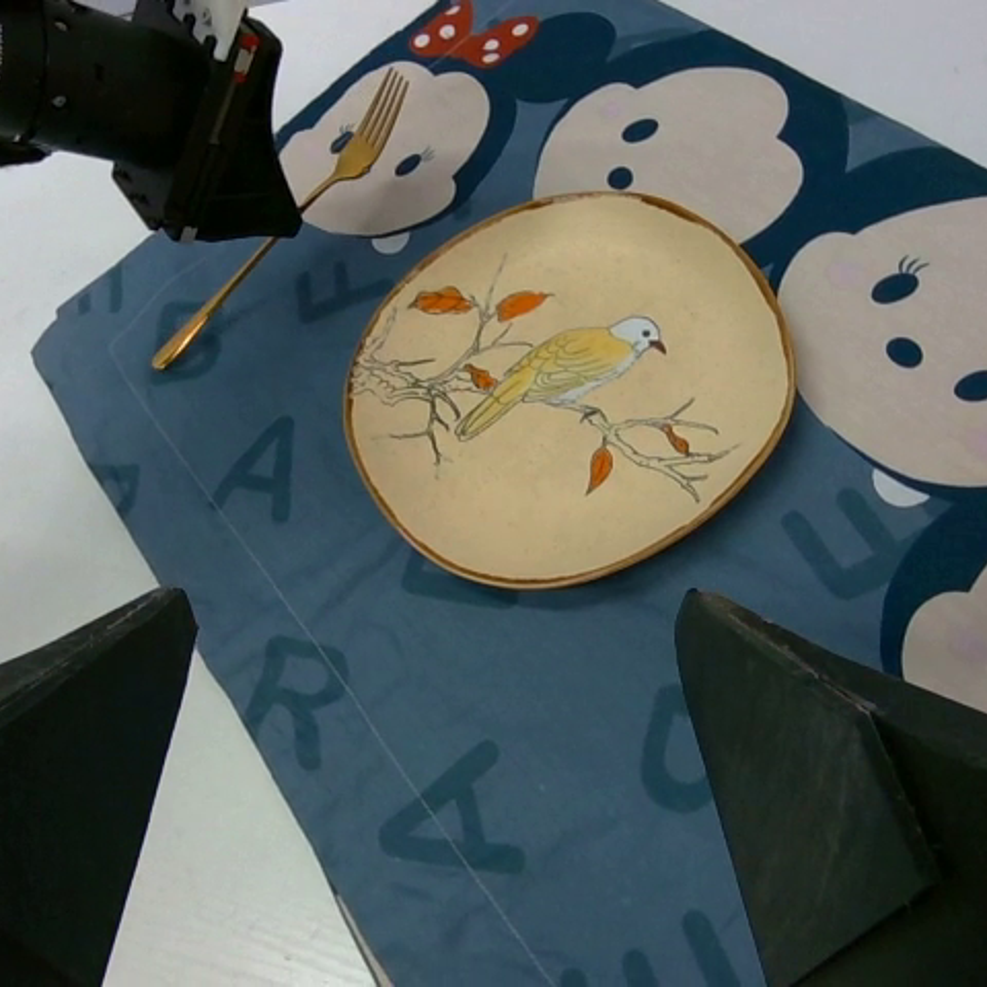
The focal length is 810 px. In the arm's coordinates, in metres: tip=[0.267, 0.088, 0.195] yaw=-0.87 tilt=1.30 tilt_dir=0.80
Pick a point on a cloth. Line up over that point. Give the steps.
Cloth: pixel (484, 759)
Spot straight below the gripper: (597, 741)
Gap right in the image ~ -0.046 m
Gap up in the image ~ -0.005 m
Image right, in the arm's axes = (cos(yaw), sin(yaw)) = (cos(-0.87), sin(-0.87)) = (0.645, -0.764)
Image up, in the arm's axes = (-sin(yaw), cos(yaw)) = (0.764, 0.645)
Move = gap right * image right + gap up * image up = -0.046 * (0.645, -0.764) + (-0.005) * (0.764, 0.645) = (-0.033, 0.032) m
New position = tip + move = (0.267, 0.088) + (-0.033, 0.032) = (0.234, 0.120) m
Length of the move = sqrt((-0.033)**2 + 0.032**2) = 0.046 m
Already lined up (within 0.02 m)? 0.046 >= 0.02, so no
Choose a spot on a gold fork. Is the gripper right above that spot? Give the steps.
Gold fork: pixel (369, 138)
Spot straight below the gripper: (597, 741)
Gap right in the image ~ -0.109 m
Gap up in the image ~ 0.360 m
Image right, in the arm's axes = (cos(yaw), sin(yaw)) = (cos(-0.87), sin(-0.87)) = (0.645, -0.764)
Image up, in the arm's axes = (-sin(yaw), cos(yaw)) = (0.764, 0.645)
Move = gap right * image right + gap up * image up = -0.109 * (0.645, -0.764) + 0.360 * (0.764, 0.645) = (0.205, 0.315) m
New position = tip + move = (0.267, 0.088) + (0.205, 0.315) = (0.472, 0.403) m
Length of the move = sqrt(0.205**2 + 0.315**2) = 0.376 m
Lined up (within 0.02 m)? 0.376 >= 0.02, so no
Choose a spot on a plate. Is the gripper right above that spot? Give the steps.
Plate: pixel (570, 385)
Spot straight below the gripper: (597, 741)
Gap right in the image ~ 0.002 m
Gap up in the image ~ 0.157 m
Image right, in the arm's axes = (cos(yaw), sin(yaw)) = (cos(-0.87), sin(-0.87)) = (0.645, -0.764)
Image up, in the arm's axes = (-sin(yaw), cos(yaw)) = (0.764, 0.645)
Move = gap right * image right + gap up * image up = 0.002 * (0.645, -0.764) + 0.157 * (0.764, 0.645) = (0.121, 0.100) m
New position = tip + move = (0.267, 0.088) + (0.121, 0.100) = (0.388, 0.188) m
Length of the move = sqrt(0.121**2 + 0.100**2) = 0.157 m
Lined up (within 0.02 m)? 0.157 >= 0.02, so no
